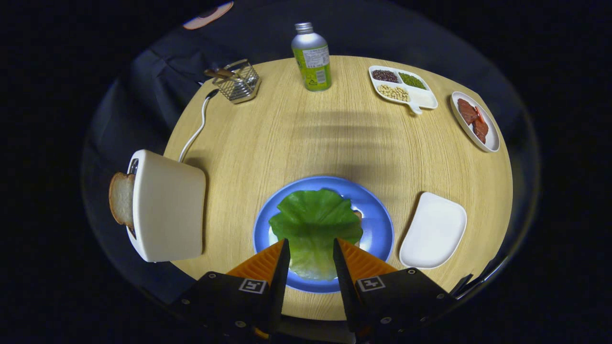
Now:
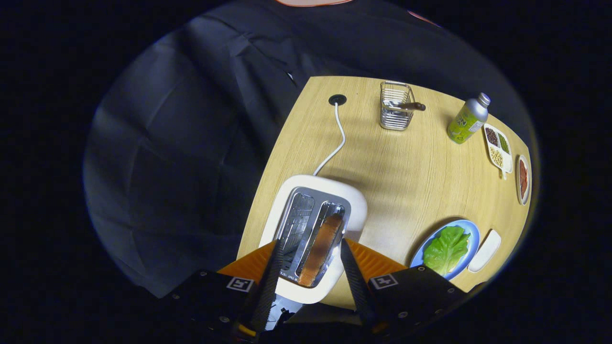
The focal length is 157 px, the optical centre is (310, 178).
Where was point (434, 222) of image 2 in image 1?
[282, 186]
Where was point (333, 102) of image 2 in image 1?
[207, 97]
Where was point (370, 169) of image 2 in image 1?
[215, 143]
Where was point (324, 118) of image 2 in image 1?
[198, 111]
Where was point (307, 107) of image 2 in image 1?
[192, 106]
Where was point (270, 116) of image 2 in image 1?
hidden
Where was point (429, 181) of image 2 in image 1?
[270, 139]
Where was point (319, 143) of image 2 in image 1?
[189, 133]
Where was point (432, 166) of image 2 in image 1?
[277, 121]
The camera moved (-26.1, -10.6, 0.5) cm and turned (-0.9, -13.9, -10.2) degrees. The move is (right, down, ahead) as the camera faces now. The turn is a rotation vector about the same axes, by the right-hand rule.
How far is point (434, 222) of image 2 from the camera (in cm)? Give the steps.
In image 1: (282, 186)
Lens distortion: too large to triangulate
Estimated depth ≈ 25.7 cm
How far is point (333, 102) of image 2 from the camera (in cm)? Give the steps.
In image 1: (207, 97)
Lens distortion: too large to triangulate
Estimated depth ≈ 44.0 cm
